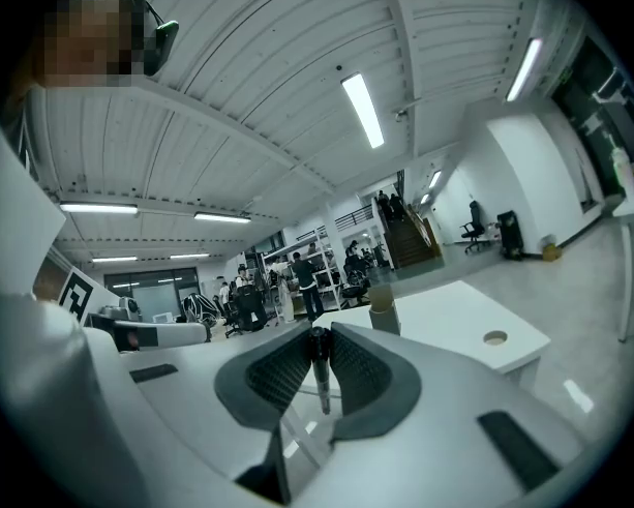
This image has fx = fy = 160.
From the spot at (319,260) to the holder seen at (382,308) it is 298 cm.
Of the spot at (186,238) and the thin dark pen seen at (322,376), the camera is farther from the spot at (186,238).
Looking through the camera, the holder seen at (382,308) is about 45 cm away.
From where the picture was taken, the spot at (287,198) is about 340 cm away.
